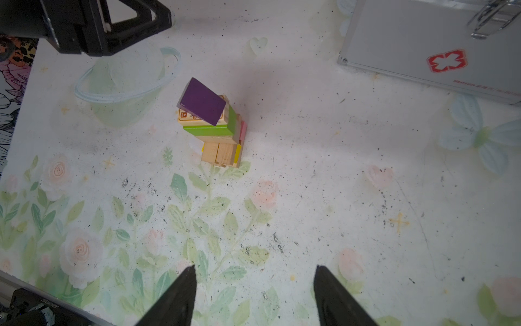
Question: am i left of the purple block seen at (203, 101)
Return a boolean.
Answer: False

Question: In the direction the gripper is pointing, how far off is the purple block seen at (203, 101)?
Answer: Roughly 14 cm.

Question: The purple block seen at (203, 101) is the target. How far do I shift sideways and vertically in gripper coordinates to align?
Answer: Left: 5 cm, up: 6 cm.

